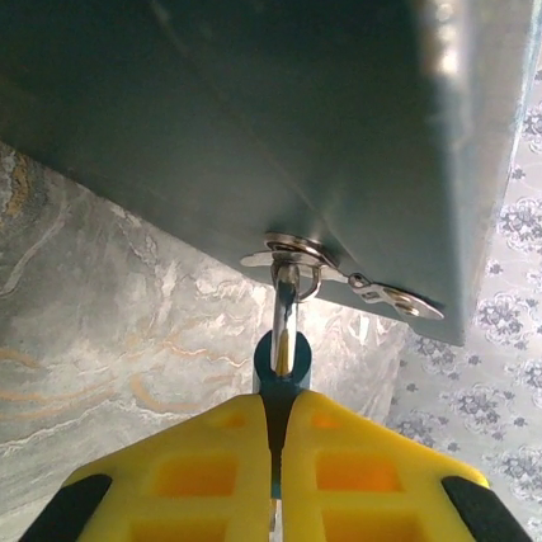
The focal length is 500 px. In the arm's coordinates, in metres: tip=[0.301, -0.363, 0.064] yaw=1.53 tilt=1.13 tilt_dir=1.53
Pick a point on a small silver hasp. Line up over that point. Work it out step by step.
Small silver hasp: at (293, 257)
Spot straight below the gripper: (84, 355)
Gap right in the picture ≈ 0.011 m
Gap up in the picture ≈ 0.029 m
Picture right, in the arm's axes = (cos(yaw), sin(yaw)) = (cos(1.53), sin(1.53)) = (0.041, 0.999)
Picture up, in the arm's axes = (-sin(yaw), cos(yaw)) = (-0.999, 0.041)
Move = gap right · picture right + gap up · picture up = 0.011 · (0.041, 0.999) + 0.029 · (-0.999, 0.041) = (-0.029, 0.012) m
Goal = tip + move = (0.301, -0.363) + (-0.029, 0.012) = (0.272, -0.351) m
Length of the move = √((-0.029)² + 0.012²) = 0.031 m
Already lined up (within 0.02 m)? 0.031 ≥ 0.02, so no
